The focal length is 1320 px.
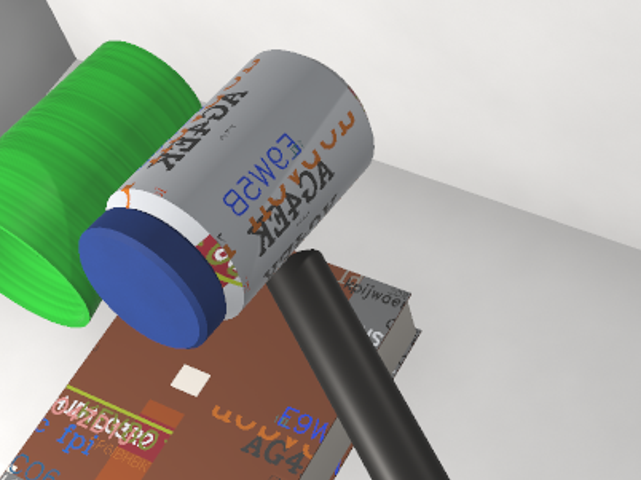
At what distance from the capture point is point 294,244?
0.484 m

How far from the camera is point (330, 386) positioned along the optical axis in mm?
480

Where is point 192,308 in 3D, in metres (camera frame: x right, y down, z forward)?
(-0.043, 0.023, 0.449)

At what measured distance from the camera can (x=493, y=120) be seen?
1.873 ft

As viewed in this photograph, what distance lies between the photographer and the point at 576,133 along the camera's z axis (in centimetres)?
54.6

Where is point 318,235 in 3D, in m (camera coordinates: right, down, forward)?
(-0.001, -0.002, 0.631)

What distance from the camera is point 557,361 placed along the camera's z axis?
563mm

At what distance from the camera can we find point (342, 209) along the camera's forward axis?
2.089ft

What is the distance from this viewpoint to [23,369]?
0.621m

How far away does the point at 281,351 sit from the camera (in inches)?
22.00

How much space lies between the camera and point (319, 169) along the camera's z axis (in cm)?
48.2
